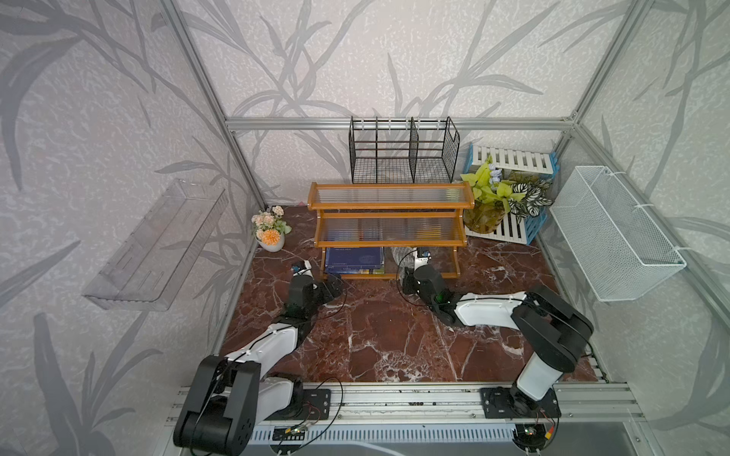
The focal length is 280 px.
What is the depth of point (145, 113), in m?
0.667
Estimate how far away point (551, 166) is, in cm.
97.1
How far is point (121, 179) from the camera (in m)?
0.611
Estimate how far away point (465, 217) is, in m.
1.134
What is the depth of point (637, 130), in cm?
75.3
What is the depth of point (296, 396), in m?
0.662
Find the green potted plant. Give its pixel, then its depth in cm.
(492, 198), 92.8 cm
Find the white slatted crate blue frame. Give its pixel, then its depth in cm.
(512, 163), 98.7 cm
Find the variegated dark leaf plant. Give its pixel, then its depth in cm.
(534, 188), 91.3 cm
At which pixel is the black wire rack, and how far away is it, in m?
(383, 150), 1.063 m
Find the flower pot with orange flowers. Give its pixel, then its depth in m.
(270, 231), 0.993 m
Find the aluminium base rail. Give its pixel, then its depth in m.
(600, 400), 0.771 m
